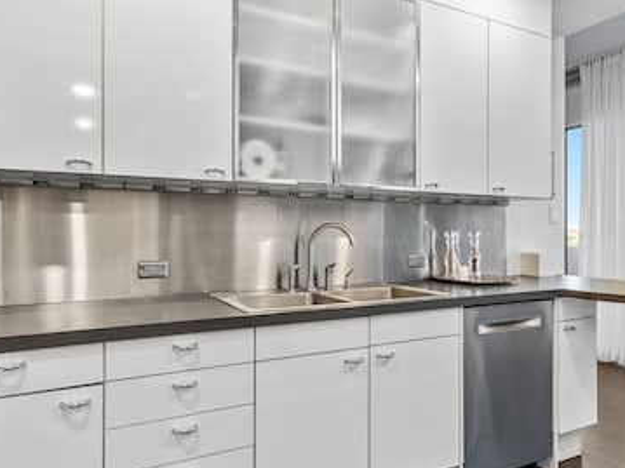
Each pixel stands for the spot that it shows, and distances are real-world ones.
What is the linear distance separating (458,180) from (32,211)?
1.98 m

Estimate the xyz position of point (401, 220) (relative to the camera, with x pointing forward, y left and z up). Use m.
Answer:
(2.88, -0.50, 0.08)

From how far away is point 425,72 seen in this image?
2601mm

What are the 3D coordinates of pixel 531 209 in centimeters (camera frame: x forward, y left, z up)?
(340, -148, 16)

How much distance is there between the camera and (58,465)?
61.4 inches

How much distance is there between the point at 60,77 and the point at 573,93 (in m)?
4.85

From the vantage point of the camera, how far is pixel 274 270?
252cm

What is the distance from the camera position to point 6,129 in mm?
1801

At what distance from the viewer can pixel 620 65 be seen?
14.5ft

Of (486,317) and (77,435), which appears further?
(486,317)

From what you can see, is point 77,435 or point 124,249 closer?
point 77,435

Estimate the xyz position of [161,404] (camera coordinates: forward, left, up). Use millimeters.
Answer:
(1689, 481, -546)

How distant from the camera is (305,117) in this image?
232cm

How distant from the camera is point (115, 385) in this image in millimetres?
1625

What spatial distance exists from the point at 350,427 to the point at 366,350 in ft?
0.98

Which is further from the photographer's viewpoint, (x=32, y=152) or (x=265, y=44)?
(x=265, y=44)

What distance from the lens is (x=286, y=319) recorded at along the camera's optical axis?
188 centimetres

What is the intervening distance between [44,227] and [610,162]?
14.7ft

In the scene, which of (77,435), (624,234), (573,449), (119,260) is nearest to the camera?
(77,435)

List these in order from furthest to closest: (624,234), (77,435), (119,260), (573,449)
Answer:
1. (624,234)
2. (573,449)
3. (119,260)
4. (77,435)

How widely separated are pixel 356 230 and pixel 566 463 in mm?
1641

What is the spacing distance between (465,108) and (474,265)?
880mm

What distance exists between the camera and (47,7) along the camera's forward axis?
1.84m
